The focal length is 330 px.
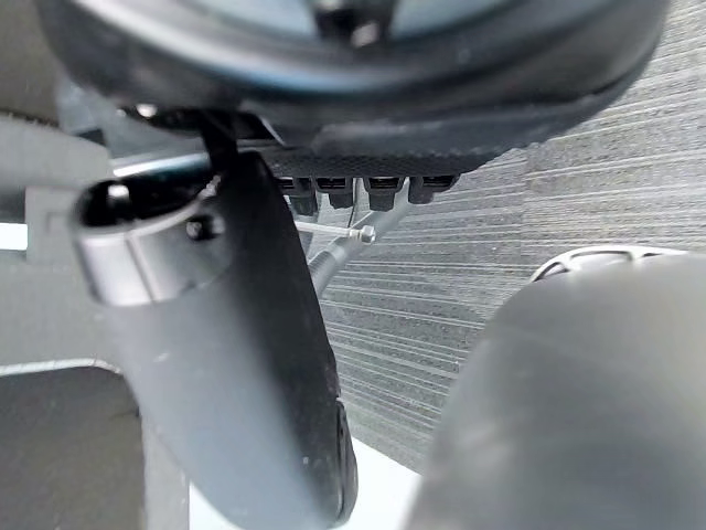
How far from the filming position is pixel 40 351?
5.75 inches

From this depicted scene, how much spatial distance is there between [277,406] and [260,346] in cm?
1.3

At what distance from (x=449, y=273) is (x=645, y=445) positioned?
609mm

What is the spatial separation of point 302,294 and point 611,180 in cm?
59.8

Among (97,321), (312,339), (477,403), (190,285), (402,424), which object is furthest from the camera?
(402,424)

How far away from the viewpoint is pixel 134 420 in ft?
0.607

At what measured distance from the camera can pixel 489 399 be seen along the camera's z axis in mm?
131

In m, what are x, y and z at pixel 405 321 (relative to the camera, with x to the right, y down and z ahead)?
(0.109, 0.121, 0.774)

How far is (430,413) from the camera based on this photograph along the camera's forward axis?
0.733 meters

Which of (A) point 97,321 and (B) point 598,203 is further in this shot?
(B) point 598,203

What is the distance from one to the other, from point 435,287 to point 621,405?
61.4 cm

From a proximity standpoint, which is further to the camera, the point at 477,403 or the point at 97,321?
the point at 97,321

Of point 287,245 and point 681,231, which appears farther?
point 681,231

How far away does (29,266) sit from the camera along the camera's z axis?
0.140 meters

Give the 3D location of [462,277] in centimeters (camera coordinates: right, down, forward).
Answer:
(21.1, 1.6, 67.2)

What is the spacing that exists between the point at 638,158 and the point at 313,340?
0.604 m

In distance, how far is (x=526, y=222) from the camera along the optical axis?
583 mm

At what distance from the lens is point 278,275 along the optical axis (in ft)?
0.203

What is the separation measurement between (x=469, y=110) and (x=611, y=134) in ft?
1.952

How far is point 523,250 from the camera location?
23.14 inches

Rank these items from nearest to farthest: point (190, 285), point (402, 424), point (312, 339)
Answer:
1. point (190, 285)
2. point (312, 339)
3. point (402, 424)

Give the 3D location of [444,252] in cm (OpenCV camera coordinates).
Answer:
(18.0, -3.7, 69.8)

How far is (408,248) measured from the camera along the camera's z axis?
0.760 m
